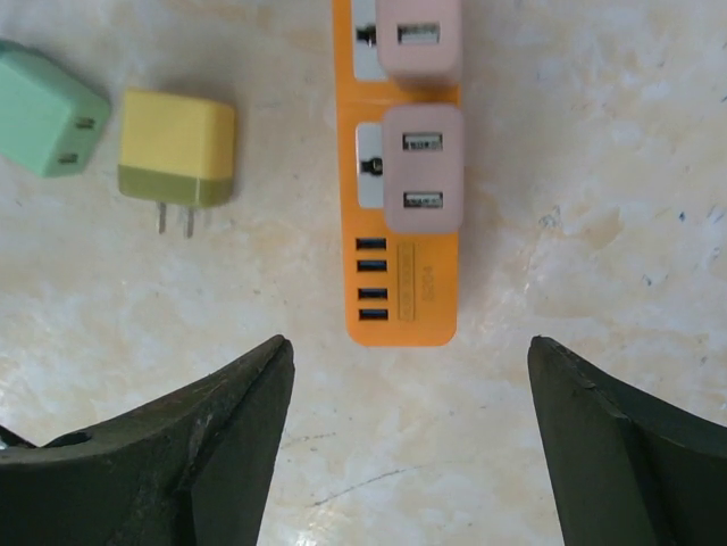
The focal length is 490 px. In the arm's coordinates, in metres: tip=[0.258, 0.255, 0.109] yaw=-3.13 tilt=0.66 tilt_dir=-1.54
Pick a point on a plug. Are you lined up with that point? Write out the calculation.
Plug: at (21, 107)
Going straight down, the gripper lands at: (418, 293)
Offset right in the picture ≈ -0.162 m
Offset up in the picture ≈ 0.076 m
Picture right, in the arm's axes = (cos(yaw), sin(yaw)) = (cos(-3.13), sin(-3.13)) = (-1.000, -0.012)
Picture up, in the arm's axes = (-sin(yaw), cos(yaw)) = (0.012, -1.000)
Move = offset right * picture right + offset up * picture up = -0.162 * (-1.000, -0.012) + 0.076 * (0.012, -1.000) = (0.163, -0.074) m
Goal = tip + move = (0.258, 0.255) + (0.163, -0.074) = (0.421, 0.181) m
Distance to move = sqrt(0.163^2 + (-0.074)^2) = 0.179 m
Lined up (within 0.02 m)? 0.179 >= 0.02, so no
